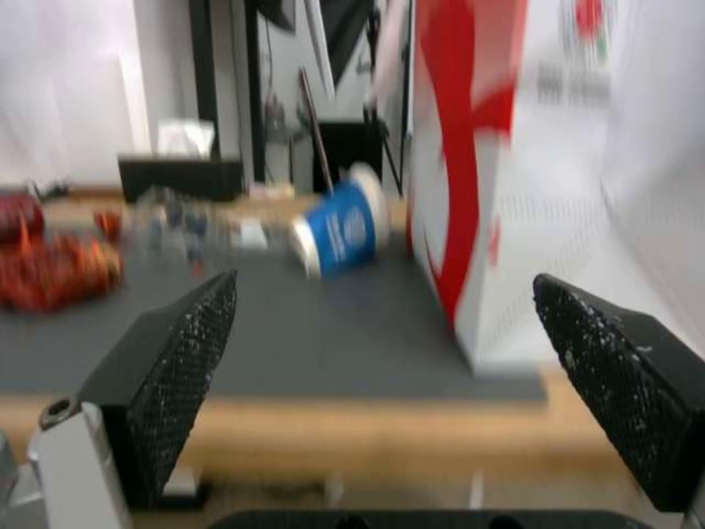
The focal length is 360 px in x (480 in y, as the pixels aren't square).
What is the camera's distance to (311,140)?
263.3 centimetres

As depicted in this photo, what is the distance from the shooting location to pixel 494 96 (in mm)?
236

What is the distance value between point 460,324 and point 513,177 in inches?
3.81

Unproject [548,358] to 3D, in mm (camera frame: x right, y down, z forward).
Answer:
(147, 53, 265)

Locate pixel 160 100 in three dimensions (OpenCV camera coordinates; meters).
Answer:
(-0.473, -0.302, 0.867)

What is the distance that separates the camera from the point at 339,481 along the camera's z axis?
0.217 metres

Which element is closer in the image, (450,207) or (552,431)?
(552,431)

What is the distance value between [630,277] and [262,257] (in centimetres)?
39.9

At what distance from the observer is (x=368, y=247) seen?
0.471 meters

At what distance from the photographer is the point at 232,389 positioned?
25.5 cm

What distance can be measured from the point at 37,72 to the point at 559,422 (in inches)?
43.31

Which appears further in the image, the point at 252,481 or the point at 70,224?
the point at 70,224

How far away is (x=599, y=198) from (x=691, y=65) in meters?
0.082

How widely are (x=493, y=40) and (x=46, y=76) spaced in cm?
99.4

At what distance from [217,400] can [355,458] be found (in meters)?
0.102

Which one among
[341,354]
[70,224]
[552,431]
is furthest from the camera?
[70,224]

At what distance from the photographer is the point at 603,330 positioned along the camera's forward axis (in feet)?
0.294

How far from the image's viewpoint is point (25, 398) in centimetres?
25.0

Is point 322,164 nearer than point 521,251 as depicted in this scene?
No

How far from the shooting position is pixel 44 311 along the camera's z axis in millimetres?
353

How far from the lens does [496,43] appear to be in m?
0.232

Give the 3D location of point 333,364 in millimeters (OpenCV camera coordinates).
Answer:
(-15, 59, 279)

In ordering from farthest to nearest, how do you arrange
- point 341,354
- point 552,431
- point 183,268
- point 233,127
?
point 233,127 > point 183,268 > point 341,354 > point 552,431
